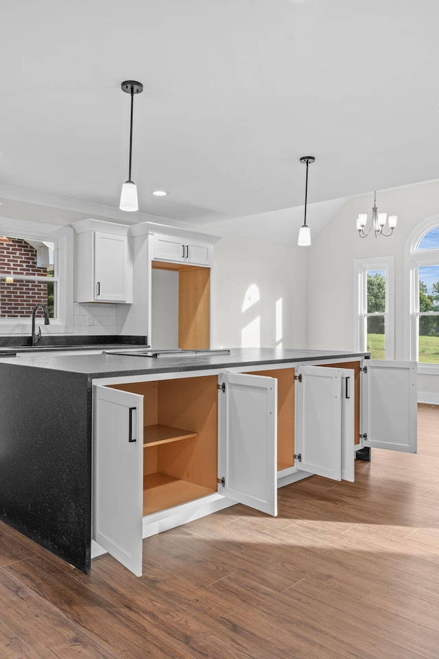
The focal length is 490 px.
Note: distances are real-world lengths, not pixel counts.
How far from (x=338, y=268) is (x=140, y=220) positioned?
3.82 metres

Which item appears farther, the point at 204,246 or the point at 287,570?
the point at 204,246

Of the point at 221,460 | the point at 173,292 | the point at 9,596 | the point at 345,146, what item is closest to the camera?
the point at 9,596

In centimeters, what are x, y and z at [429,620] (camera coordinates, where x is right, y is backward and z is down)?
(75, -176, 104)

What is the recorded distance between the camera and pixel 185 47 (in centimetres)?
229

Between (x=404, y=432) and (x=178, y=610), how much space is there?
2.50 meters

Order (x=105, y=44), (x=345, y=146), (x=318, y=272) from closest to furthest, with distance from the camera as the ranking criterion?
(x=105, y=44)
(x=345, y=146)
(x=318, y=272)

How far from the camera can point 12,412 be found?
258 centimetres

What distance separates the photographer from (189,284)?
6.12 metres

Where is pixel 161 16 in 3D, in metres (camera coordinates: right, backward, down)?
(-0.24, -2.04, -1.30)

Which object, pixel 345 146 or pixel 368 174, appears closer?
pixel 345 146

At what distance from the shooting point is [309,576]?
2.07 m

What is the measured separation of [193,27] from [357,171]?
2443 mm

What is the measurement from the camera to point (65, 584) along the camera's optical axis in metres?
1.99

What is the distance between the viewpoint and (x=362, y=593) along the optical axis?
1.94 metres

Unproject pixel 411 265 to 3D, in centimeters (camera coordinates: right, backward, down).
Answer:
(284, -724, -95)

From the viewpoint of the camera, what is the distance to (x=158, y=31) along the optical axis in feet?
7.09

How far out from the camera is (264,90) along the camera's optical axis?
272 cm

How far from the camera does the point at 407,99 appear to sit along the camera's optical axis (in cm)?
284

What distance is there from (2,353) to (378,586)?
324 centimetres

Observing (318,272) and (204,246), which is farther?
(318,272)

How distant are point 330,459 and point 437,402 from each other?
183 inches

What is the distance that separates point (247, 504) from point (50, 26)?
8.00ft
